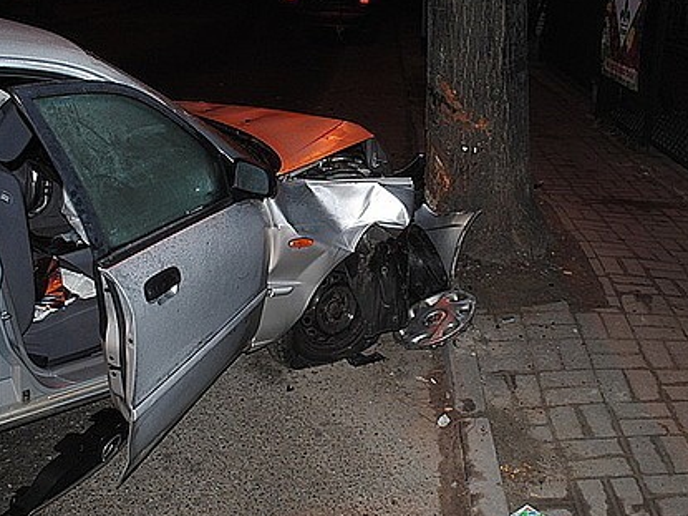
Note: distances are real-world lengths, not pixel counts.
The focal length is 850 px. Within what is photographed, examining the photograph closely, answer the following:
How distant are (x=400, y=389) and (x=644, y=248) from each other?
2.70m

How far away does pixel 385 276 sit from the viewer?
454 cm

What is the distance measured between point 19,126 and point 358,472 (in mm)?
1965

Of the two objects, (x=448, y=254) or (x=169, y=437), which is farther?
(x=448, y=254)

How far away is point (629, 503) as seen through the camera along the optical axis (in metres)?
3.43

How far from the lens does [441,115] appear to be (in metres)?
5.54

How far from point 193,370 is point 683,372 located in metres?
2.61

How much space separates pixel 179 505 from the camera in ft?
11.4

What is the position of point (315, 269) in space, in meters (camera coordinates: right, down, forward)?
(-0.13, 0.05, 4.05)

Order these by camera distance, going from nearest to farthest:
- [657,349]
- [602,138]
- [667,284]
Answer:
1. [657,349]
2. [667,284]
3. [602,138]

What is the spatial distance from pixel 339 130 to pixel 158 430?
223 cm

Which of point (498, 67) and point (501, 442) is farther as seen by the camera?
point (498, 67)

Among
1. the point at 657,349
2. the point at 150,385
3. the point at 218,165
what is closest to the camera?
the point at 150,385

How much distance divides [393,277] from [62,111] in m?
2.06

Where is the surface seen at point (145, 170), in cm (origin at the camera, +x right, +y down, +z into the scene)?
(-78, -34, 335)

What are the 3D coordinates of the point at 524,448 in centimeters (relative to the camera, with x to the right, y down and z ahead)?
(81, 85, 381)

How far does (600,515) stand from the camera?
336cm

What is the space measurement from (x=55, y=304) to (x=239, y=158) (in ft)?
3.50

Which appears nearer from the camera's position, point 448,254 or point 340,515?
point 340,515

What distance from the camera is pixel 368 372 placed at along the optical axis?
180 inches

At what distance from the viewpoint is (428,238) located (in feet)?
15.5

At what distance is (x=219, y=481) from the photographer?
362 centimetres

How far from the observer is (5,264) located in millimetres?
3262
